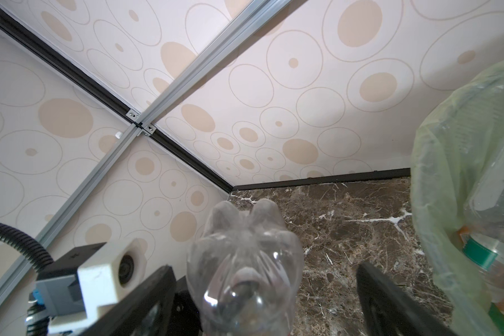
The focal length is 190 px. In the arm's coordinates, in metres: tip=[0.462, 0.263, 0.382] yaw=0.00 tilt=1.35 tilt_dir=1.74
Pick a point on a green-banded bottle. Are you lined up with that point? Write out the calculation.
Green-banded bottle: at (480, 252)
Going straight down, the gripper lands: below the image
Error right in the image ≈ 0.123 m
Error up in the image ≈ 0.046 m
Image right, in the arm's axes = (cos(yaw), sin(yaw)) = (cos(0.00), sin(0.00)) = (1.000, 0.000)
Image up, in the arm's axes = (-sin(yaw), cos(yaw)) = (0.000, 1.000)
Move = error right · image right + error up · image up = 0.123 · (1.000, 0.000) + 0.046 · (0.000, 1.000) = (0.123, 0.046) m
New position = tip + move = (0.462, 0.263) + (0.123, 0.046) = (0.585, 0.309) m
Length of the move = √(0.123² + 0.046²) = 0.131 m
Lined up (within 0.02 m)? 0.131 ≥ 0.02, so no
